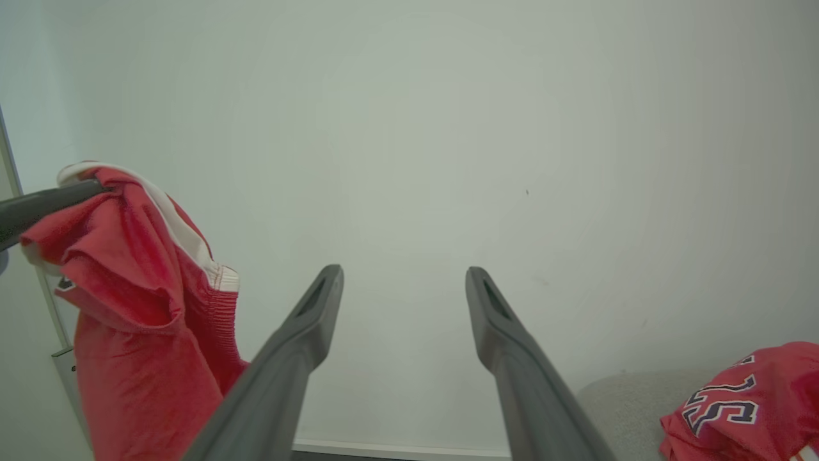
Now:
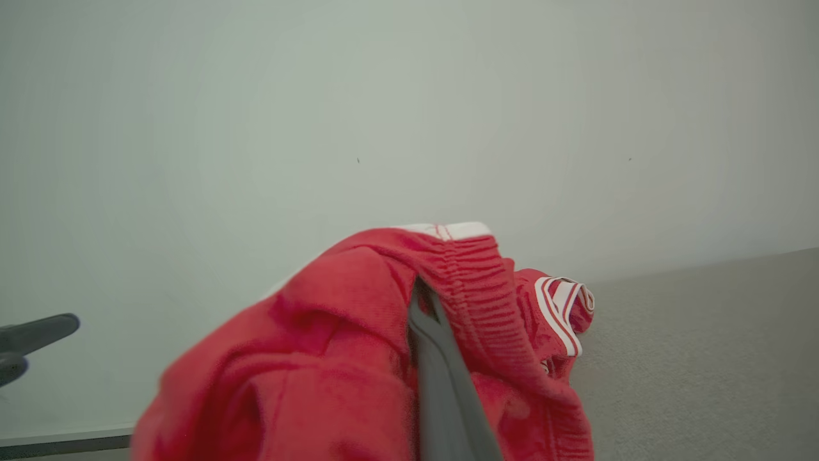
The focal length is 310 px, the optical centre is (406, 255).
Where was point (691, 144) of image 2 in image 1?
out of view
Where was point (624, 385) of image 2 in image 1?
out of view
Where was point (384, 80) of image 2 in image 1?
[562, 102]
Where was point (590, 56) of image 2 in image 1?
out of view
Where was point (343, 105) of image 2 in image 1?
[513, 132]
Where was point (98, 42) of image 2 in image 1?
[289, 88]
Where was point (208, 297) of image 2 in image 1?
[358, 323]
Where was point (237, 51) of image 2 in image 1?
[410, 87]
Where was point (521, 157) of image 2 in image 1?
[735, 183]
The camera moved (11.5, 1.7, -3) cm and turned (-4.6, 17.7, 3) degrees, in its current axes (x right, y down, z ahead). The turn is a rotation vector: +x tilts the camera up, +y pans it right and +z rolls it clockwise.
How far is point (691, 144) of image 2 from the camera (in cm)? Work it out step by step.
Same point in image 1: out of view, so can't triangulate
Depth by eye ≈ 60.5 cm
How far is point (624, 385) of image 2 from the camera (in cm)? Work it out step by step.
Same point in image 1: out of view, so can't triangulate
Depth by eye ≈ 30.2 cm
